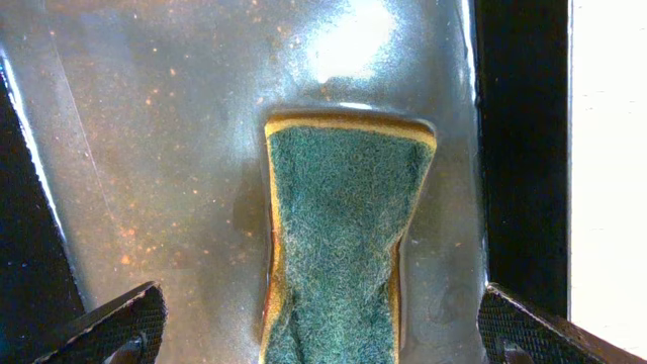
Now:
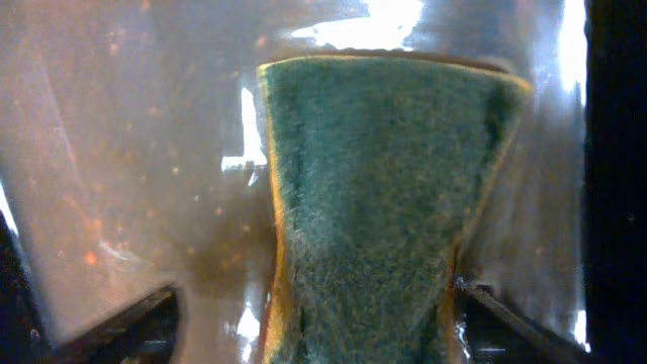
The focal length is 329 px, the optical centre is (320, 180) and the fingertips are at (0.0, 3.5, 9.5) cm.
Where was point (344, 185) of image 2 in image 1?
[321, 207]
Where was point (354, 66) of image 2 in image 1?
[326, 134]
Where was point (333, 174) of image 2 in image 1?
[313, 199]
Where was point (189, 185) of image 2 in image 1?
[205, 202]
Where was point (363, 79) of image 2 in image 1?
[332, 143]
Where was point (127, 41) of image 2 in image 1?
[159, 97]
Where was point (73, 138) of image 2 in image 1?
[112, 167]
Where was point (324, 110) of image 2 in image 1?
[307, 160]
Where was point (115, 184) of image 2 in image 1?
[146, 202]
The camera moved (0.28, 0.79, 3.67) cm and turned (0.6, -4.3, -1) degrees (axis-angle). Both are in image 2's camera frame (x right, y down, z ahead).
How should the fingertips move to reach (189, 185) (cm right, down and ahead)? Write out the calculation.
In image 1: (205, 202)
Lens distortion: small
Without the rotation = (205, 202) rotated by (-0.6, 4.3, 1) degrees = (232, 203)
Parallax in x = 232 − 189 = 43 px
Pixels from centre = 232 − 320 = -88 px
Depth = (focal length × move right − pixels from centre × move ahead) / parallax = (329 × 0.28 − (-88) × 3.67) / 43 = (92.12 − (-322.96)) / 43 = 415.08 / 43 = 9.7 cm
Right of the camera = (x − centre x) × depth / focal length = (189 − 320) × 9.7 / 329 = -3.9 cm
Down from the camera = (y − centre y) × depth / focal length = (185 − 180) × 9.7 / 329 = 0.1 cm
From the fingertips = (right, down, depth) − fingertips = (-3.9, 0.1, 9.7) − (0.0, 3.5, 9.5) = (-3.9, -3.4, 0.2) cm
If I closed now, would that point be between the fingertips? no
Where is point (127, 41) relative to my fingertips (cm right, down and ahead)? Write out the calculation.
In image 1: (159, 97)
Lens distortion: small
Without the rotation = (159, 97) rotated by (-0.6, 4.3, 1) degrees = (190, 101)
Parallax in x = 190 − 127 = 63 px
Pixels from centre = 190 − 320 = -130 px
Depth = (focal length × move right − pixels from centre × move ahead) / parallax = (329 × 0.28 − (-130) × 3.67) / 63 = (92.12 − (-477.1)) / 63 = 569.22 / 63 = 9.0 cm
Right of the camera = (x − centre x) × depth / focal length = (127 − 320) × 9.0 / 329 = -5.3 cm
Down from the camera = (y − centre y) × depth / focal length = (41 − 180) × 9.0 / 329 = -3.8 cm
From the fingertips = (right, down, depth) − fingertips = (-5.3, -3.8, 9.0) − (0.0, 3.5, 9.5) = (-5.3, -7.3, -0.5) cm
If I closed now, would that point be between the fingertips? no
